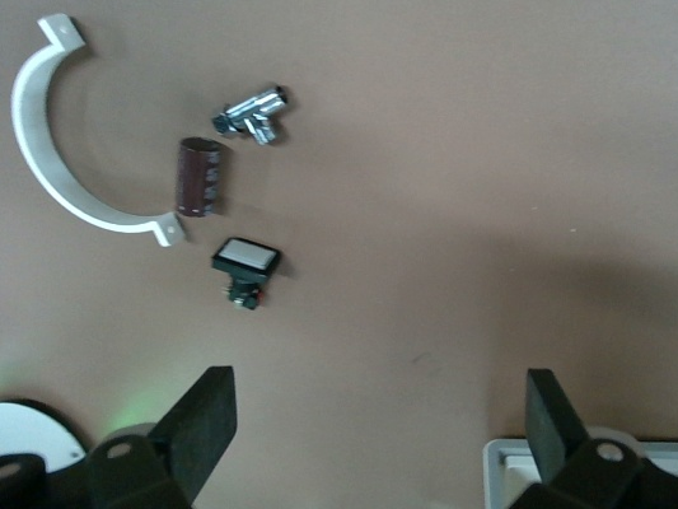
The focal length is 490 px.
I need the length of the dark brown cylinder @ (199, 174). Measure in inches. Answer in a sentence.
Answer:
The physical length of the dark brown cylinder @ (199, 174) comes to roughly 2.6 in.
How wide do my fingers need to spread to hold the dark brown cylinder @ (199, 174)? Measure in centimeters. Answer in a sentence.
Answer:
Width-wise, the dark brown cylinder @ (199, 174) comes in at 3.4 cm.
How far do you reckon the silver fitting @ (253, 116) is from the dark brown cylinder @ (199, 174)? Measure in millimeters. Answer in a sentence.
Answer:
The vector from the silver fitting @ (253, 116) to the dark brown cylinder @ (199, 174) has a length of 70 mm.
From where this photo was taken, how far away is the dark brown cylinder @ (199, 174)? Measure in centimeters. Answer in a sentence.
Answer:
Looking through the camera, the dark brown cylinder @ (199, 174) is about 39.6 cm away.
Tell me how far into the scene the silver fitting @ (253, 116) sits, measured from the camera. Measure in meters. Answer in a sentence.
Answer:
The camera sees the silver fitting @ (253, 116) at a depth of 0.375 m.
